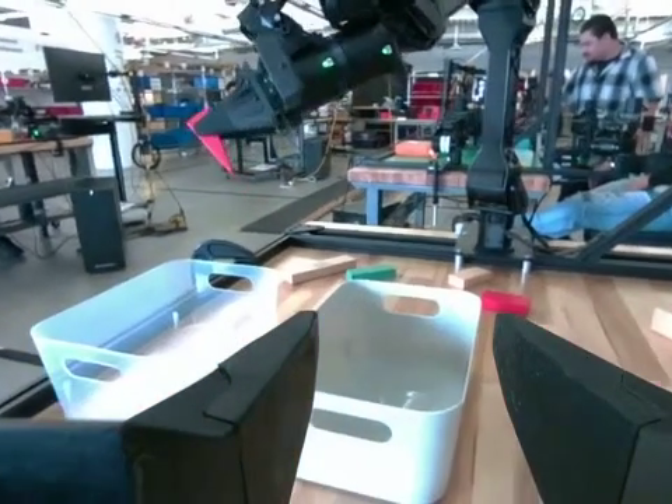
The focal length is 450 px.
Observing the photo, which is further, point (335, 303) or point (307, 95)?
point (335, 303)

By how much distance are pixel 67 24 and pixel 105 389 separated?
5.055m

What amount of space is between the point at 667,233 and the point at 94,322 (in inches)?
76.02

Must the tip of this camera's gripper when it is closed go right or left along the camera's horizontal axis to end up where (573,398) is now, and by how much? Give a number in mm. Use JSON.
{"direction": "right", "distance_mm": 20}

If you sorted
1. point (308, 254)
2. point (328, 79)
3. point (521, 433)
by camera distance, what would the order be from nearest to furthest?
1. point (521, 433)
2. point (328, 79)
3. point (308, 254)

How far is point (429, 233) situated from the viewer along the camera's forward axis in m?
0.890

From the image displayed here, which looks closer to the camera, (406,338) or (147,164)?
(406,338)

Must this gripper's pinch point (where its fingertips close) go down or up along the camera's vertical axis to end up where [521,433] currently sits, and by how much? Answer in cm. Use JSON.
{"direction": "down", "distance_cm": 1.8}

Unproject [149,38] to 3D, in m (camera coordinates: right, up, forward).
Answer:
(-1.837, 2.112, 4.636)

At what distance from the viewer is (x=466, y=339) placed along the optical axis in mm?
433

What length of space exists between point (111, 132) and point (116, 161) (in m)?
0.260

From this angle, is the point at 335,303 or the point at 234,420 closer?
the point at 234,420

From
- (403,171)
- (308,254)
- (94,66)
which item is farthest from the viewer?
(94,66)

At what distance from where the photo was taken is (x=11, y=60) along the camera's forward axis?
411.1cm

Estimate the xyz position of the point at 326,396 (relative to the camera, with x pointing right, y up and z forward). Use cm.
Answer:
(-0.5, -9.0, 28.3)

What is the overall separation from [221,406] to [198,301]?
1.689 feet

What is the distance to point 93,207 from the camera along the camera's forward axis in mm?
3191

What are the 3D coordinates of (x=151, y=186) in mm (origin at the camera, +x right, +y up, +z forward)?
(-1956, 695, 5020)

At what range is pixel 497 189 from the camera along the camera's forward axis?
68.4cm

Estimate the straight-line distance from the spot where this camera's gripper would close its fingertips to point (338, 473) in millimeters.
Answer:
237

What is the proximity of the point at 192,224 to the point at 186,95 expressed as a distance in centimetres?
163.5

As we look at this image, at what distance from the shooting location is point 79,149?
13.045 ft

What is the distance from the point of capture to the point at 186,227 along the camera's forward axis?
4155 mm

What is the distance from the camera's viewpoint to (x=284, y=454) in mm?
79

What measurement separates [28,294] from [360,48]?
314.2cm

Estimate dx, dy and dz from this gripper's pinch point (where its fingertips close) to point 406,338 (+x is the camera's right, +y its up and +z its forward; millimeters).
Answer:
(55, -69, 357)

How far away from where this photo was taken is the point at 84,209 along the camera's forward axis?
318.0cm
